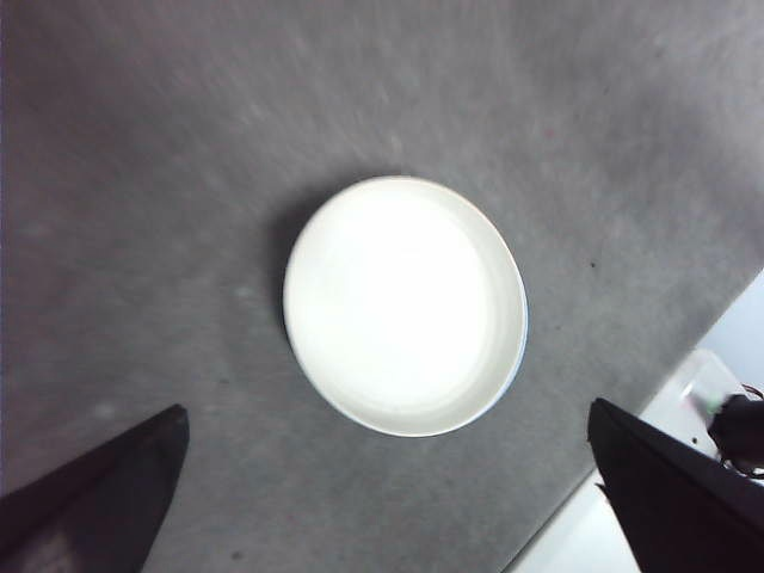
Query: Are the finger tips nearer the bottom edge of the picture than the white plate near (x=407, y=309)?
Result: yes
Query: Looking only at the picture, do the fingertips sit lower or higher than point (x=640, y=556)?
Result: higher
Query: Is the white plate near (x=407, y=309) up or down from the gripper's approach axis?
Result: down
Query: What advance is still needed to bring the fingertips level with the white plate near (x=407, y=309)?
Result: about 12.0 in
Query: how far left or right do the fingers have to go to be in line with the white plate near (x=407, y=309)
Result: right 0.5 in
